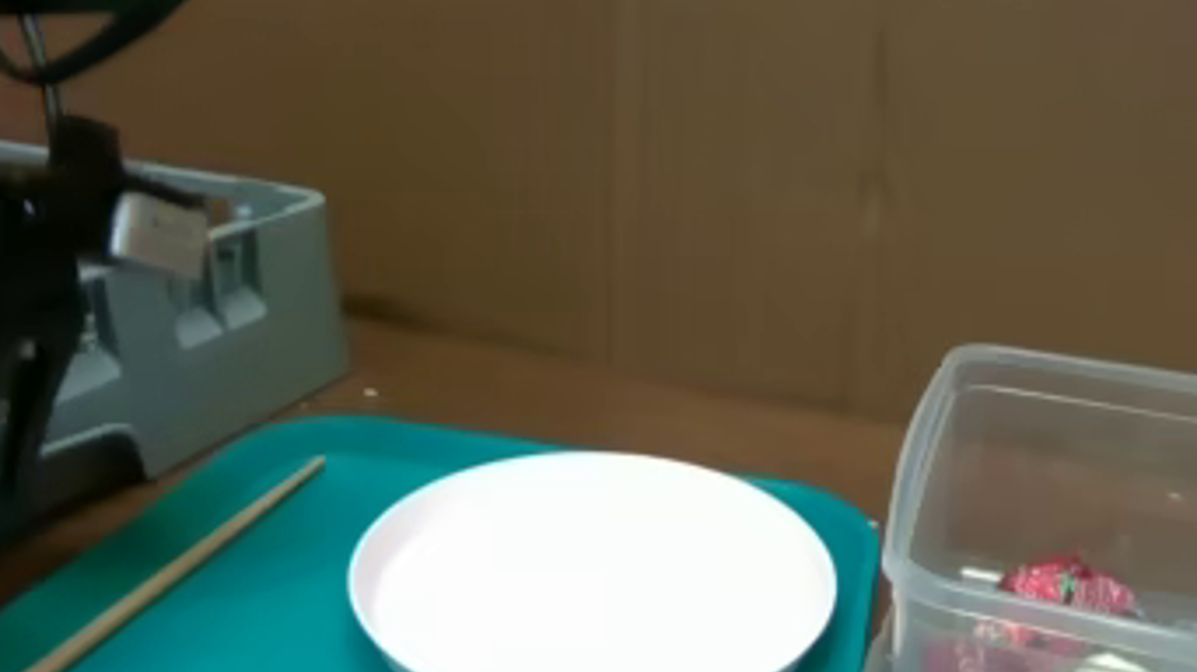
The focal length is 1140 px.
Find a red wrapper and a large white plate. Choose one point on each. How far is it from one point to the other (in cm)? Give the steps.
Red wrapper: at (985, 670), depth ~ 30.5 cm
Large white plate: at (589, 589), depth ~ 45.3 cm
Difference across the image ~ 12.1 cm
Depth difference = 45.3 - 30.5 = 14.8 cm
Total distance = sqrt(difference across the image**2 + depth difference**2) = sqrt(12.1**2 + 14.8**2) = 19.1 cm
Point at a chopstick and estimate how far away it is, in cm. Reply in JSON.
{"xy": [43, 670], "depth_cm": 39.3}
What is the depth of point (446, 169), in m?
0.680
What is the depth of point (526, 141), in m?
0.653
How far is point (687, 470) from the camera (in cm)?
49.8
